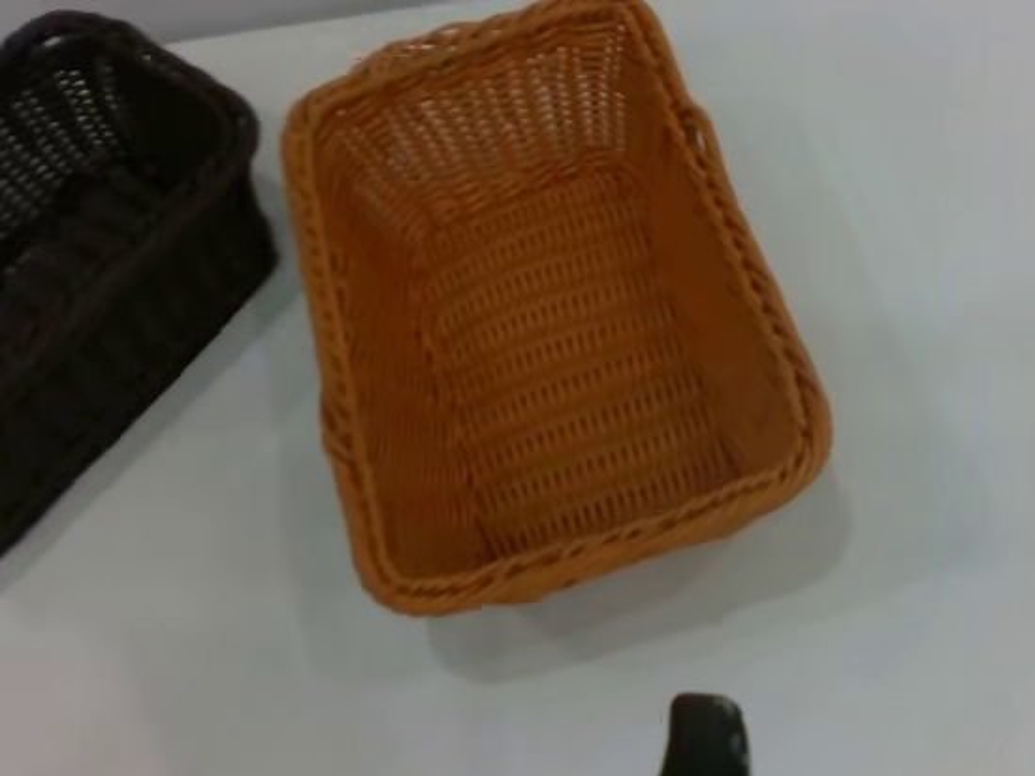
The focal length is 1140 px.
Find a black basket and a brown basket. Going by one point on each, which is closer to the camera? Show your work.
Black basket: pixel (160, 127), depth ≈ 66.2 cm
Brown basket: pixel (571, 387), depth ≈ 57.4 cm
Compare the depths: 57.4 < 66.2
Closer to the camera: brown basket
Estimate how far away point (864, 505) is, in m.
0.52
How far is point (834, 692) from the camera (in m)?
0.48
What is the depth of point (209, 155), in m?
0.63
